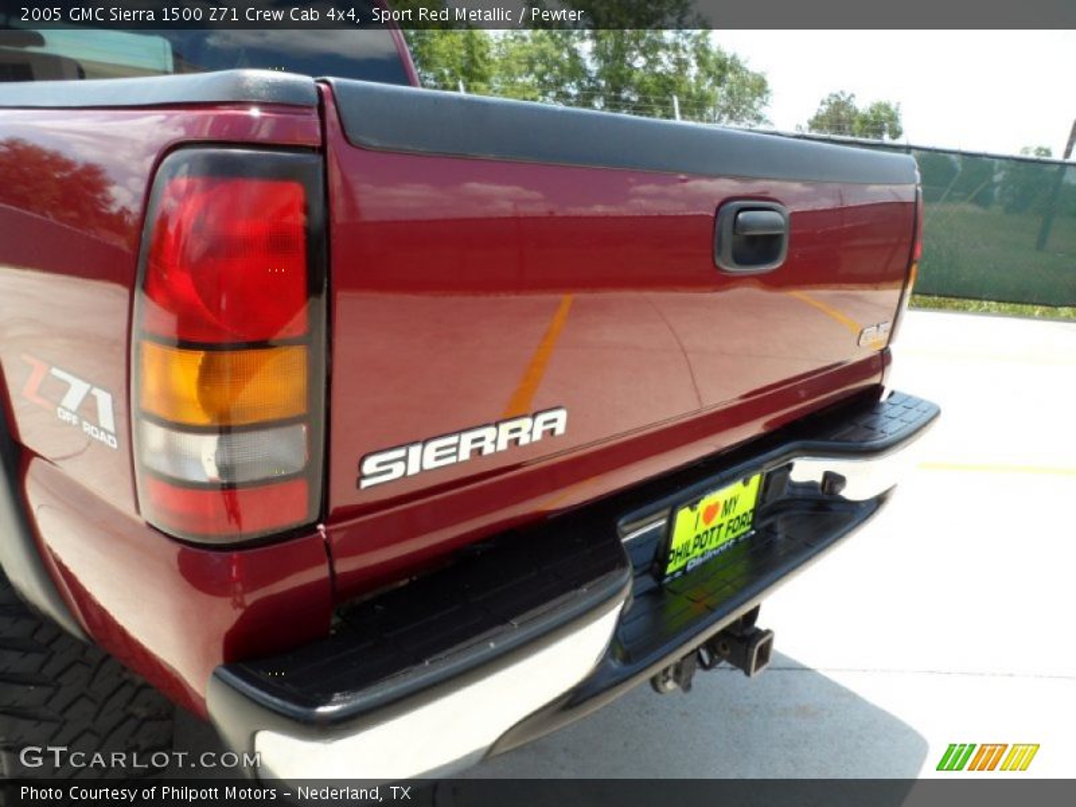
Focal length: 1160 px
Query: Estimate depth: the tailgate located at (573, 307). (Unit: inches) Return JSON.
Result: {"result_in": 71.7}
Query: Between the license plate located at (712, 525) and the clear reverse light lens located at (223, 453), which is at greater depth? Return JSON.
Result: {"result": "license plate"}
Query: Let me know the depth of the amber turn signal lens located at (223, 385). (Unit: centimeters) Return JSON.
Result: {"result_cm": 151.2}
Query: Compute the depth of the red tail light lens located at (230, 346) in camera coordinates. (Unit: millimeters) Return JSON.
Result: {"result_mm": 1500}
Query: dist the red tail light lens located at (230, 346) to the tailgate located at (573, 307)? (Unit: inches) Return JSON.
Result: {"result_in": 22.0}
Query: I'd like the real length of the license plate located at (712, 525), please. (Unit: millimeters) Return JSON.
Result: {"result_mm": 254}
